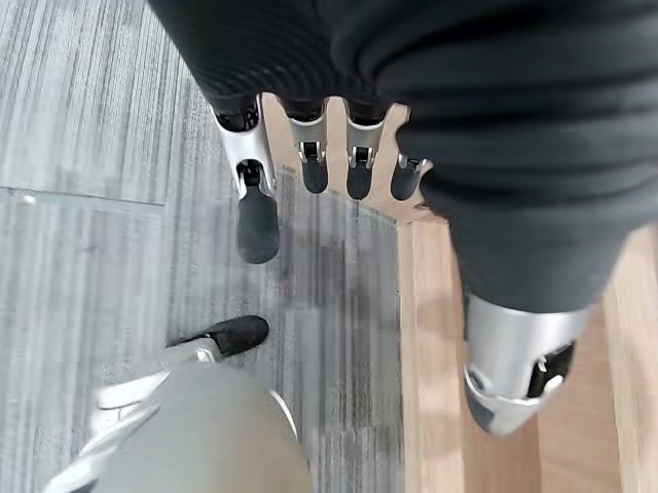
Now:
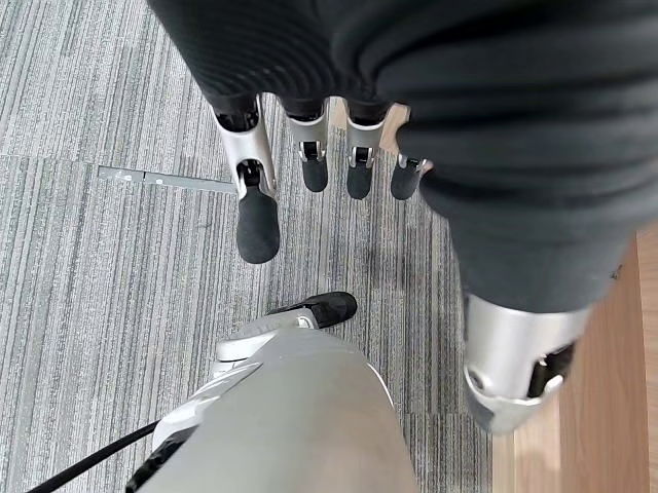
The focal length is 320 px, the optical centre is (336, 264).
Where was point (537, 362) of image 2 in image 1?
on the gripper
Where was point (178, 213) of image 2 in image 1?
[53, 235]
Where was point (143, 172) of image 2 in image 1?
[9, 188]
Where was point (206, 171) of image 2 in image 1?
[88, 186]
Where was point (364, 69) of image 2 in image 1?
on the gripper
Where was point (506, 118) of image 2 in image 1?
on the gripper
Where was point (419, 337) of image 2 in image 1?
[334, 355]
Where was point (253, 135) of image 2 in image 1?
on the gripper
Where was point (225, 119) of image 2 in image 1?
on the gripper
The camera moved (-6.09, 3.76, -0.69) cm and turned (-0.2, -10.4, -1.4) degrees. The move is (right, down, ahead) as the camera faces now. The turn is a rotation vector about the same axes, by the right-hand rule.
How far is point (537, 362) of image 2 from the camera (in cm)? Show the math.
In image 1: it moves with the camera, so can't triangulate
Estimated depth ≈ 7.1 cm
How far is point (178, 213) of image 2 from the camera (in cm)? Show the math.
In image 1: (53, 235)
Lens distortion: small
Without the rotation = (53, 235) rotated by (0.2, 10.4, 1.4) degrees = (144, 232)
Parallax in x = 144 - 178 = -34 px
Pixels from centre = 144 - 336 = -192 px
Depth = (focal length · move right - pixels from centre · move ahead) / parallax = (320 · (-6.09) - (-192) · (-0.69)) / (-34) = (-1948.8 - 132.48) / (-34) = -2081.28 / (-34) = 61.2 cm
